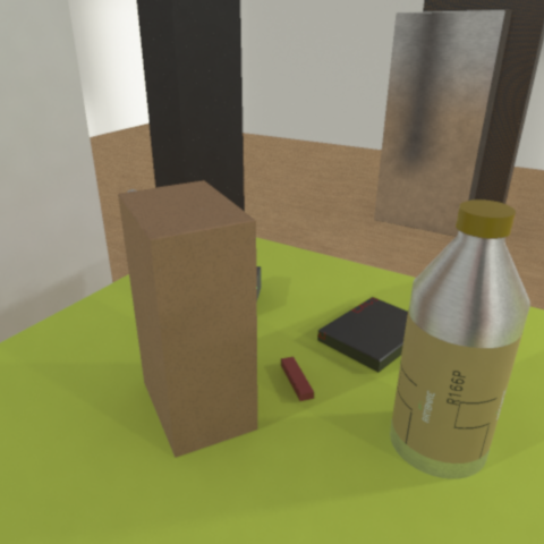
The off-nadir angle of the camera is 63 degrees.
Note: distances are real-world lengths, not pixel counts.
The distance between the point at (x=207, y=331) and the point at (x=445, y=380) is 15.4 cm.
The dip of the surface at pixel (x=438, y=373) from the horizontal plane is 90 degrees.
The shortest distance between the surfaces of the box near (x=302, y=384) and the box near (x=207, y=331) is 4.5 cm.
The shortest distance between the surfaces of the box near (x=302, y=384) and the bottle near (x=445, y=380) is 6.5 cm.
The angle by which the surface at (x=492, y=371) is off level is 90 degrees.
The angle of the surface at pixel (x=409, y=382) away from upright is 0 degrees.
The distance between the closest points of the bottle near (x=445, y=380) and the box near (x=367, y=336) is 5.0 cm.
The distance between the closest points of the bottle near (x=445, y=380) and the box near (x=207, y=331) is 10.1 cm.
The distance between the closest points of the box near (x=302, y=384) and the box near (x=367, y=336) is 4.3 cm.
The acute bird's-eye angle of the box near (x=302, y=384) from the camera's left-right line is 72 degrees.
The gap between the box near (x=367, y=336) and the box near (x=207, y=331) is 10.5 cm.
